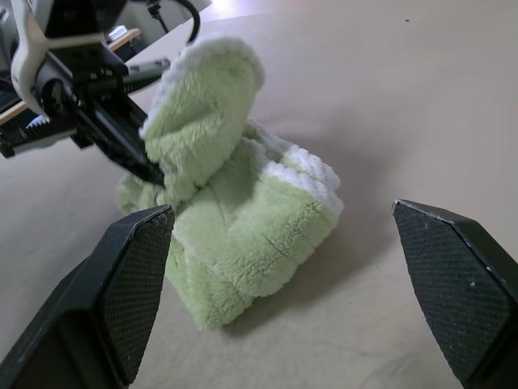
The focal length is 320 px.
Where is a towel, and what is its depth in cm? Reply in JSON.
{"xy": [256, 203], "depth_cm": 16.2}
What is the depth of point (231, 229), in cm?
15.9
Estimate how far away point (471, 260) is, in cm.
6.6
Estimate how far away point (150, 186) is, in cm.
19.4
